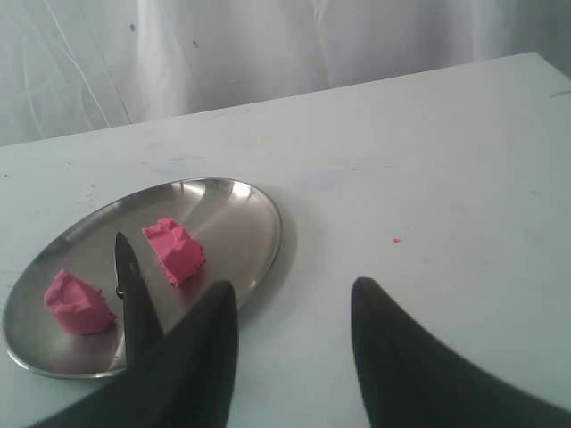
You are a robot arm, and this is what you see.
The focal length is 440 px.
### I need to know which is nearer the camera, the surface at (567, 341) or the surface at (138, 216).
The surface at (567, 341) sits closer.

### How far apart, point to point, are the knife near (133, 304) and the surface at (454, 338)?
roughly 0.249 m

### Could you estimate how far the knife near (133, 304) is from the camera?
Somewhere near 0.367 m.

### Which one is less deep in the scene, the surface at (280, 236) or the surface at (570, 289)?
That's the surface at (570, 289).

